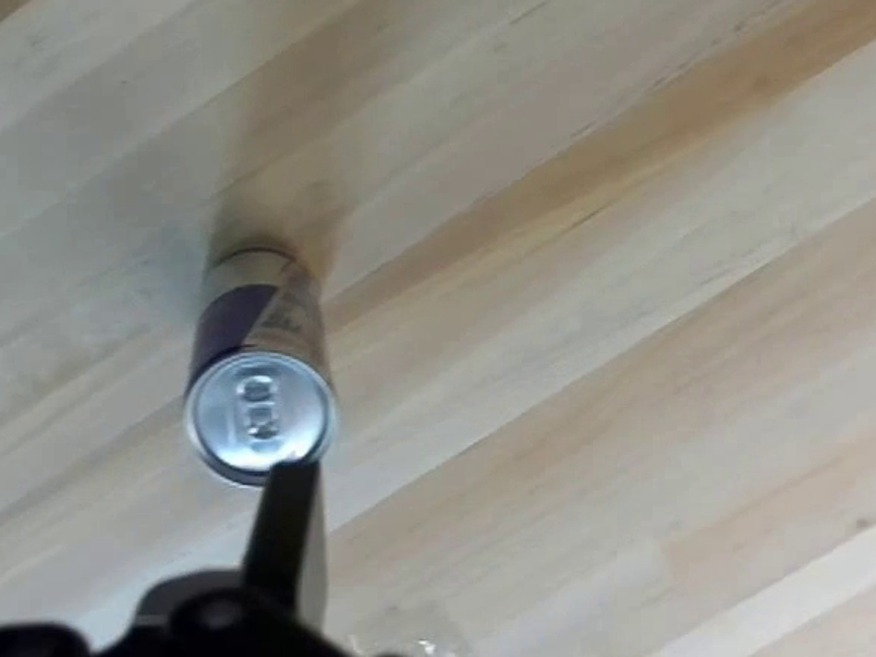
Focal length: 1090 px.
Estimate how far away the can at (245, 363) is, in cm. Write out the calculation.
True span ≈ 4.7 cm
Edge pixels: (187, 372), (325, 351)
Apparent span = √((325 − 187)² + (372 − 351)²) = 140 px
Distance from the camera = focal length × true span ÷ apparent span = 1090 × 4.7 ÷ 140 = 36.6 cm
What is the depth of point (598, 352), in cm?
52.6
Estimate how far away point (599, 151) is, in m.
0.489
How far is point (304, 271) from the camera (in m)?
0.479
